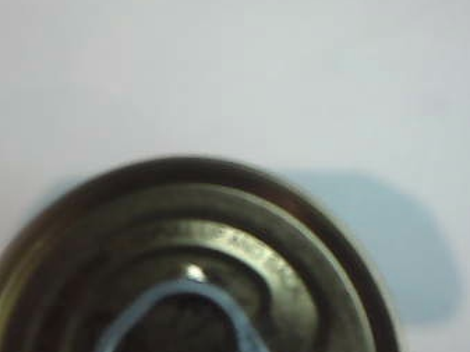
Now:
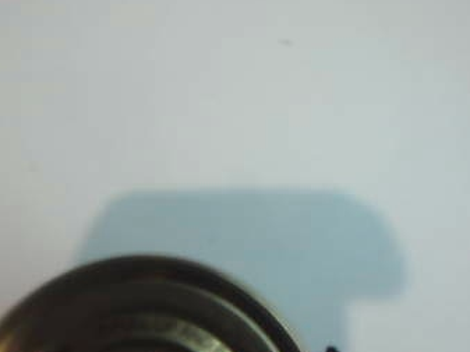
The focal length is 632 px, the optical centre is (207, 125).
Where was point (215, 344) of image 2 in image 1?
moved
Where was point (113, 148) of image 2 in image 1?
out of view
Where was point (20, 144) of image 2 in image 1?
out of view
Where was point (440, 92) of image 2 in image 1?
out of view
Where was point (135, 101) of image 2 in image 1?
out of view
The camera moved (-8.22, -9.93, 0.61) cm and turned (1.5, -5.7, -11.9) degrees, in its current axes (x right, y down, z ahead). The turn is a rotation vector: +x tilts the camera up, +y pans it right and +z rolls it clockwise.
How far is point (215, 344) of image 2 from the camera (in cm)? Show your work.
Match in image 1: it moved, so can't triangulate
Estimated depth ≈ 9.2 cm
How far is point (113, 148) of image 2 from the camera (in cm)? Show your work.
Match in image 1: out of view, so can't triangulate
Estimated depth ≈ 18.8 cm
